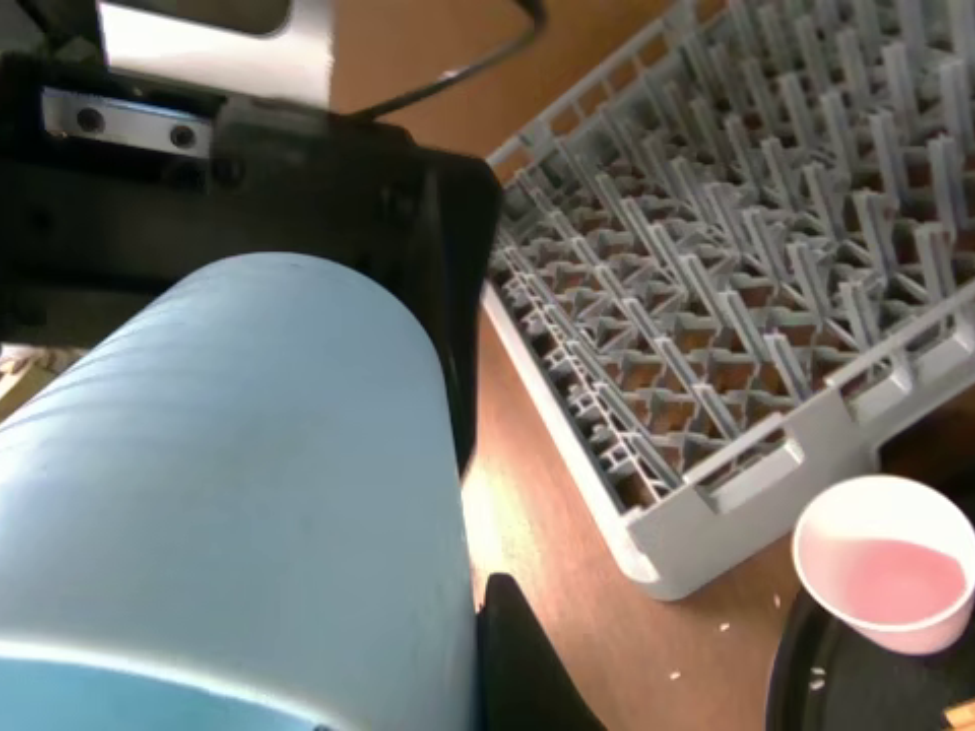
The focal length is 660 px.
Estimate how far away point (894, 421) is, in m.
0.375
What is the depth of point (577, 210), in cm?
71.5
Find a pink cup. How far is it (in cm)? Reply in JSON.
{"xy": [886, 541], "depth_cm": 34.8}
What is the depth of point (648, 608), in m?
0.456
